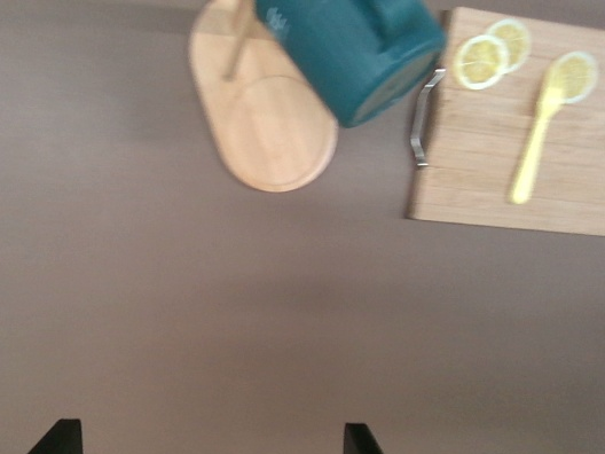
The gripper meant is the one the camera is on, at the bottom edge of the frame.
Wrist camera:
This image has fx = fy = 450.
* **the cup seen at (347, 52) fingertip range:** 223 mm
